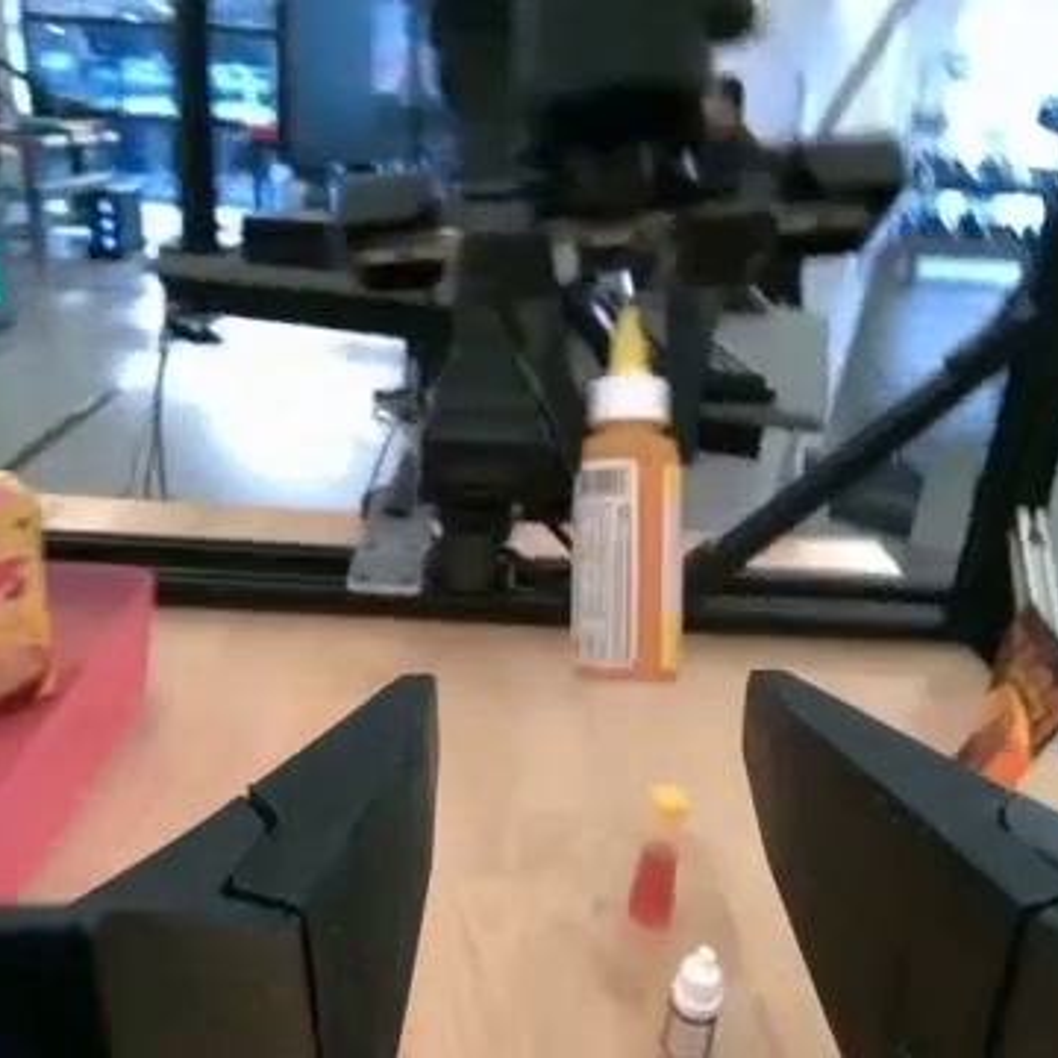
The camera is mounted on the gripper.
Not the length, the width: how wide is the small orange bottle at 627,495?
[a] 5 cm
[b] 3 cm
[b]
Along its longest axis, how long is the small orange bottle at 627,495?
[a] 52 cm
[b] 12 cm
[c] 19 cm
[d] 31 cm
[b]
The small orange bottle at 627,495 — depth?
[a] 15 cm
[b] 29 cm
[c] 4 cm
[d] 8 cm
[b]
